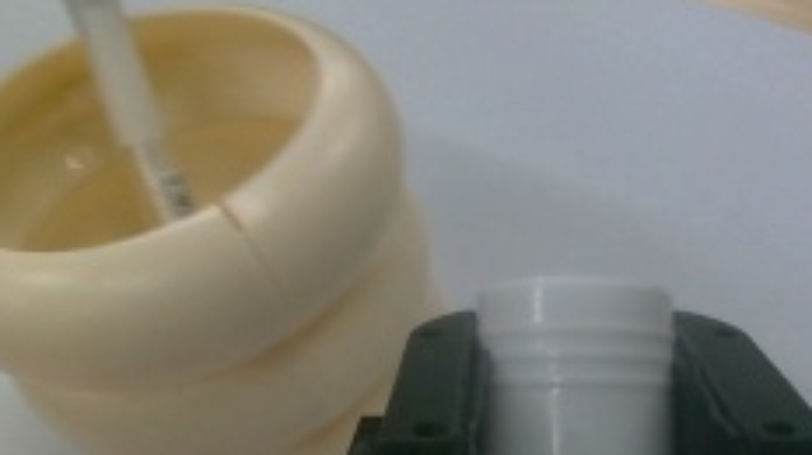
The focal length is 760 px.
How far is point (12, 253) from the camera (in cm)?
13.1
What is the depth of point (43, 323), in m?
0.131
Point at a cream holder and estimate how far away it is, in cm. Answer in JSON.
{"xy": [197, 337], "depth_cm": 13.6}
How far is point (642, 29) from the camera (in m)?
0.325
